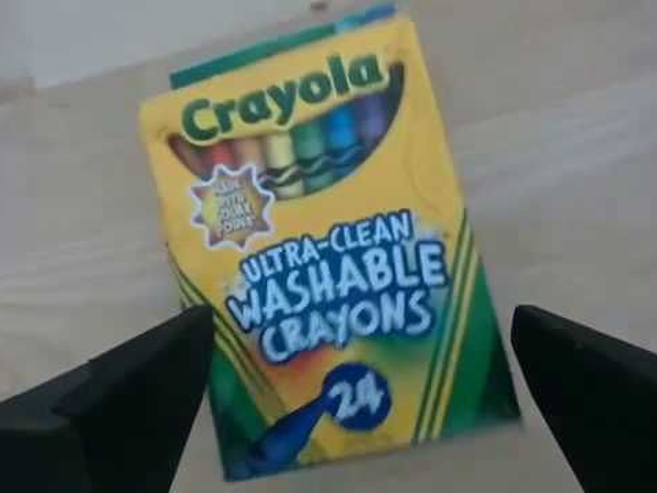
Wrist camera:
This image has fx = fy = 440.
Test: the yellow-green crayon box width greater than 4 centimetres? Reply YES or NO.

YES

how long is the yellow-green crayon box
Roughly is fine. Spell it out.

ten centimetres

